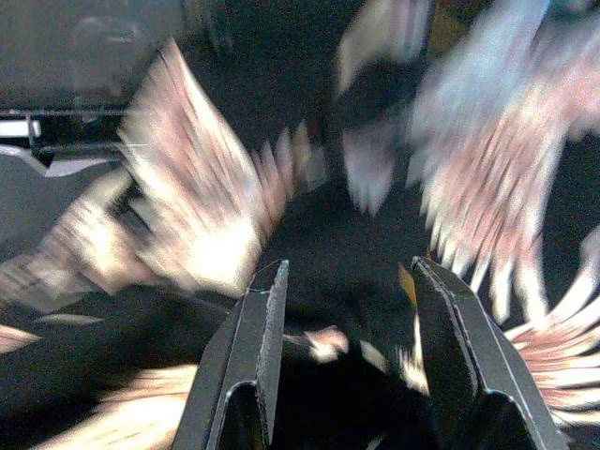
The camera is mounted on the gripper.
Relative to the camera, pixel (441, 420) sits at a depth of eight centimetres.
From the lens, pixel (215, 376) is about seven centimetres away.
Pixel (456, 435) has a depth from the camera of eight centimetres.
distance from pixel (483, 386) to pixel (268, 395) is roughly four centimetres
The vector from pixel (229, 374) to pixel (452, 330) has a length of four centimetres.
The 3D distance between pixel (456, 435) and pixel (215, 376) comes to five centimetres.
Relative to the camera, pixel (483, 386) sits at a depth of six centimetres.
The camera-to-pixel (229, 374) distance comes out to seven centimetres.
